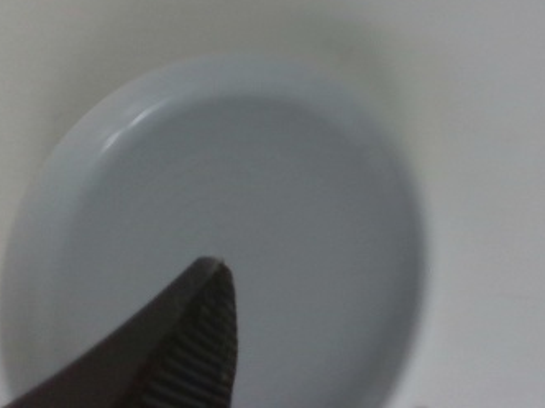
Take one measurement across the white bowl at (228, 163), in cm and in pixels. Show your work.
Real size ≈ 18.1 cm
Edges: (20, 217), (420, 243)
Apparent size = √((420 - 20)² + (243 - 217)²) = 401 px
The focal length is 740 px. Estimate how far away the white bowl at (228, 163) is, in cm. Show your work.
Depth = focal length × real size / apparent size = 740 × 18.1 / 401 = 33.4 cm
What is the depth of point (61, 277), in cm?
31.7
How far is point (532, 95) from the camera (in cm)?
30.8
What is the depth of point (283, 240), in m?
0.32
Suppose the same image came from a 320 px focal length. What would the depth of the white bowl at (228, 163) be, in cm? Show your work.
Depth = focal length × real size / apparent size = 320 × 18.1 / 401 = 14.4 cm
